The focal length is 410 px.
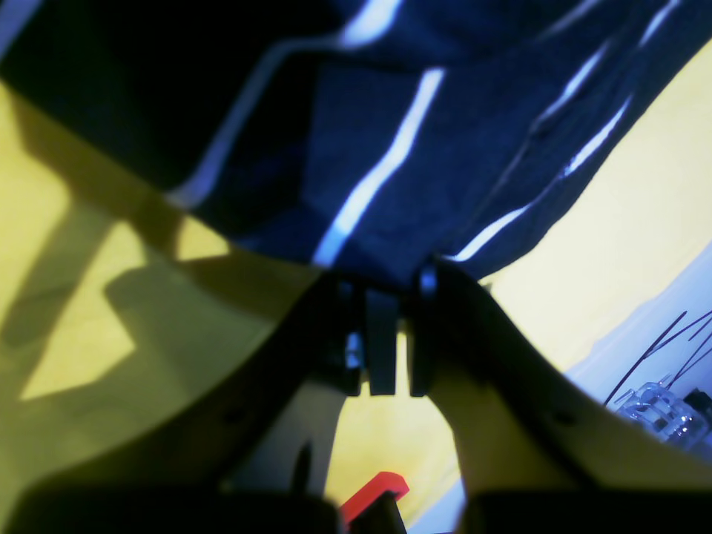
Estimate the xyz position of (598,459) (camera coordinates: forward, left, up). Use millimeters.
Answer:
(49, -31, -24)

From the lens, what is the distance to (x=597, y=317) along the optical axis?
8.51 inches

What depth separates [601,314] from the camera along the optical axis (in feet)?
0.712

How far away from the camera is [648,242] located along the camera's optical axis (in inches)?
7.53

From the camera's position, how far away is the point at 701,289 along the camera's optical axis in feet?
0.940

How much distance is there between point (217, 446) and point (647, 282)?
252 mm

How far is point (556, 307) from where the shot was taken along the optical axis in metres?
0.184

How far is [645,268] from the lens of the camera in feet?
0.688

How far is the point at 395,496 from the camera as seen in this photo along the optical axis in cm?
21.3

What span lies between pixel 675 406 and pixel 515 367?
0.438m

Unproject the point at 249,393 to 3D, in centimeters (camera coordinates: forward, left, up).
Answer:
(6.5, 1.6, -2.0)

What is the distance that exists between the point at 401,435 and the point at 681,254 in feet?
0.644

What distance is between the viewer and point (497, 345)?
71 millimetres

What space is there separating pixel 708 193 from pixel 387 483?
22.1 centimetres

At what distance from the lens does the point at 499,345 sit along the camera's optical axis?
71mm

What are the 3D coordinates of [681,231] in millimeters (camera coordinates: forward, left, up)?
(204, -177, 20)
